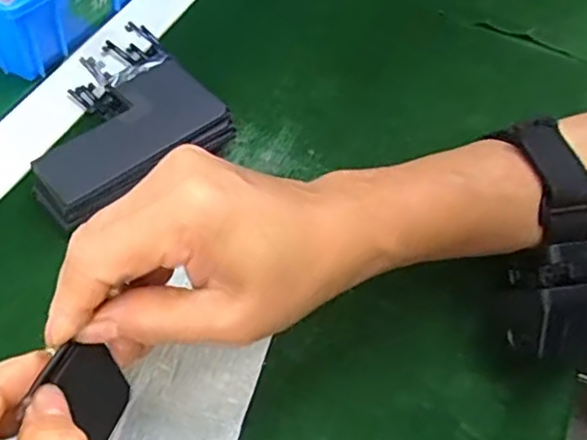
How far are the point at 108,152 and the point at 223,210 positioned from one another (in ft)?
0.481

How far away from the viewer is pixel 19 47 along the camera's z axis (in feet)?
1.219

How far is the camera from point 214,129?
0.357 metres

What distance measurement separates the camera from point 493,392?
302 millimetres

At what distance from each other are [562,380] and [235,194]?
0.607 ft

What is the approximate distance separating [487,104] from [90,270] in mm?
309

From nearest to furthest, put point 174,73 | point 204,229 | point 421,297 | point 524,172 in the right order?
point 204,229
point 524,172
point 421,297
point 174,73

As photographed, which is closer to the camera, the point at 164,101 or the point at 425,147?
the point at 164,101

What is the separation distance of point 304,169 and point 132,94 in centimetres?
10.9

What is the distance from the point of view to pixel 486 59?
45.1 cm

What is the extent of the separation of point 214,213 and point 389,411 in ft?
0.447

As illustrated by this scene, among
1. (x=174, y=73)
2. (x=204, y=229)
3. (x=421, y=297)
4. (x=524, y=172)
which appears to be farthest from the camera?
(x=174, y=73)

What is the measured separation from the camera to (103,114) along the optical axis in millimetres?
376

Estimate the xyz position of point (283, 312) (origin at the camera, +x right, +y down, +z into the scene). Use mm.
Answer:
(-4, 33, 228)

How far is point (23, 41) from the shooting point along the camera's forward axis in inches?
14.48

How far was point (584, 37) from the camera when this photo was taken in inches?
18.68

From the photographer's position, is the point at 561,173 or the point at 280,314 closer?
the point at 280,314

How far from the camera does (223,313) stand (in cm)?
22.1

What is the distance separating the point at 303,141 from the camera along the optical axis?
383 millimetres

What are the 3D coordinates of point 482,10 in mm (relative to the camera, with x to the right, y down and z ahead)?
(137, -154, 477)

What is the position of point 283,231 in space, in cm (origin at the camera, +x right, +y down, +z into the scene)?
(-0.4, 0.4, 22.1)

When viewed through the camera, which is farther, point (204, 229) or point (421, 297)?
point (421, 297)

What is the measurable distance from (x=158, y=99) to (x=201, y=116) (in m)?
0.028
